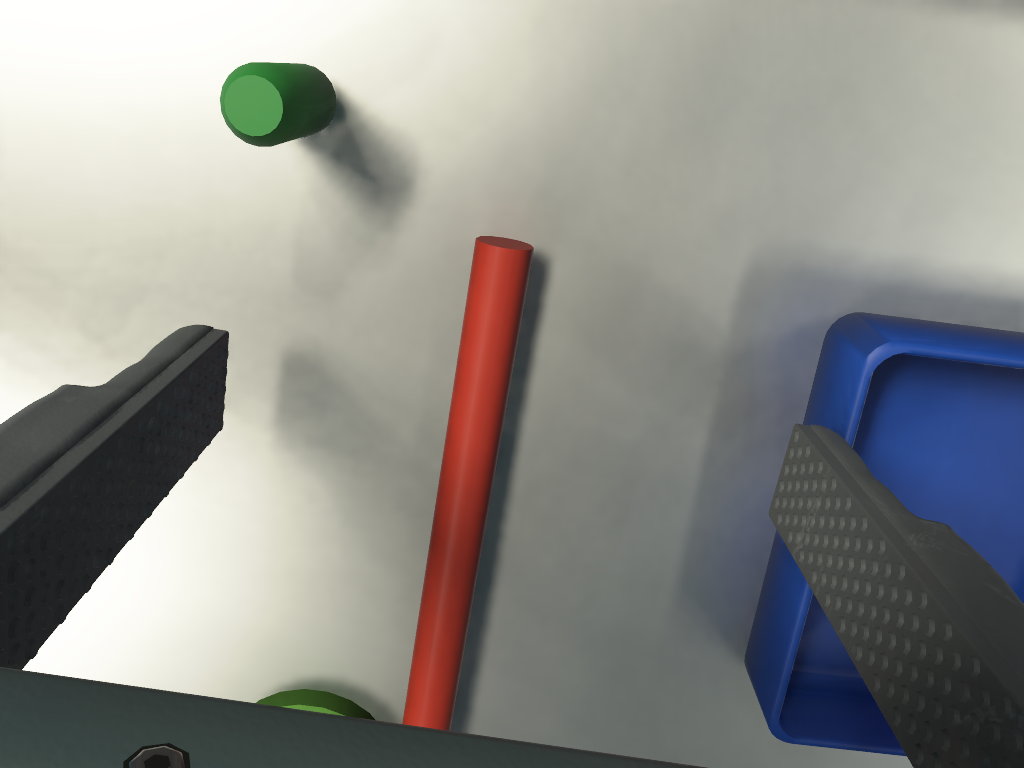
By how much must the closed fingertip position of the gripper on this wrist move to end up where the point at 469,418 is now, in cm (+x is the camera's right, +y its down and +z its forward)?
(-1.0, -0.1, 1.5)

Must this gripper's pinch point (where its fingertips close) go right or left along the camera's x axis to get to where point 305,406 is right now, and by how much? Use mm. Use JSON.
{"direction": "left", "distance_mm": 53}

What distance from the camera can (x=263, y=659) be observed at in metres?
0.262

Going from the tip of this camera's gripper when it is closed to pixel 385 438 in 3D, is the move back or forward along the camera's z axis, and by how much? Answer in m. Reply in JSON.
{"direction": "forward", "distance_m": 0.031}

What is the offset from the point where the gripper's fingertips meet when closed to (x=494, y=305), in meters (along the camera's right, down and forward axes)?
(-0.003, -0.028, 0.005)

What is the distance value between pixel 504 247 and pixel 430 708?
130 mm

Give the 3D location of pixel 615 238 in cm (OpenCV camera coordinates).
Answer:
(2.5, -3.6, 22.1)

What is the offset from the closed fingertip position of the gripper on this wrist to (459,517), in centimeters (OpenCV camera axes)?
(-1.2, 2.5, 2.3)

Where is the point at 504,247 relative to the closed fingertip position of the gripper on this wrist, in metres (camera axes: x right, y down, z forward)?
(-0.001, -0.041, 0.001)

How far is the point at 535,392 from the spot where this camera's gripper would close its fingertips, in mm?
28

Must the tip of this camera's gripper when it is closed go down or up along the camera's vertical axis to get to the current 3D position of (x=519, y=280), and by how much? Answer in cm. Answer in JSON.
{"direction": "up", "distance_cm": 3.4}

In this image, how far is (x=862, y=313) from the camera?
0.728ft

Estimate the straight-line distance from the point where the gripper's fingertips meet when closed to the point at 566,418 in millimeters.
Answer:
33

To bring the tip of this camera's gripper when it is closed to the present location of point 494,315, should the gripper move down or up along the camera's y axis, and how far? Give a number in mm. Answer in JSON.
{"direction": "up", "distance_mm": 26}

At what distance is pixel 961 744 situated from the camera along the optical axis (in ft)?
0.407

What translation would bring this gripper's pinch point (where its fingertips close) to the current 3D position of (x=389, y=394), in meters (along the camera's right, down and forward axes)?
(-0.031, -0.007, 0.027)

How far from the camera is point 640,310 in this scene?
227mm

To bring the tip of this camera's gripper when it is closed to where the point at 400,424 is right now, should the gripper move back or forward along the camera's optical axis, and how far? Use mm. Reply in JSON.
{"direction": "forward", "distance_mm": 30}
